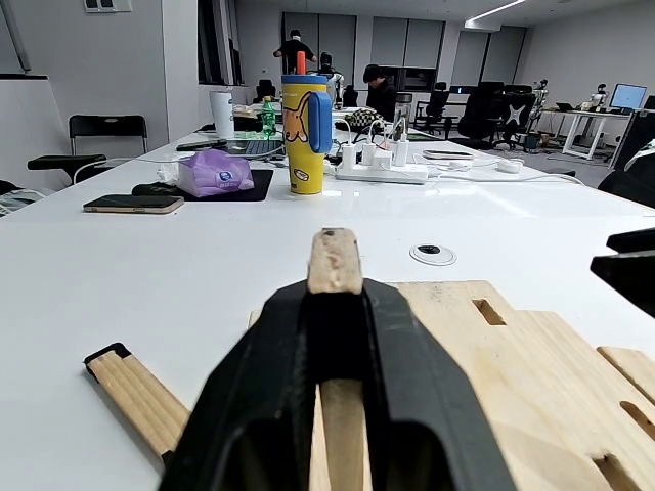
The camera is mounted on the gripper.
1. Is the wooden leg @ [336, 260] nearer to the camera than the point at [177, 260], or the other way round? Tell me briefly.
The wooden leg @ [336, 260].
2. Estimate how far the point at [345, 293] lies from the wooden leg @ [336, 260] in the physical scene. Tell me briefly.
roughly 14 mm
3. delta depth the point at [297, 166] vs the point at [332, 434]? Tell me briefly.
The point at [297, 166] sits 526 mm further back.
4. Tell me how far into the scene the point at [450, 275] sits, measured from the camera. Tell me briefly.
I'd say 352 mm.
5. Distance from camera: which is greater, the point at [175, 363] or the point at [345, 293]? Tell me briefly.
The more distant is the point at [175, 363].
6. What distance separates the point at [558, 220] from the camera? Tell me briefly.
It's roughly 521 mm from the lens.
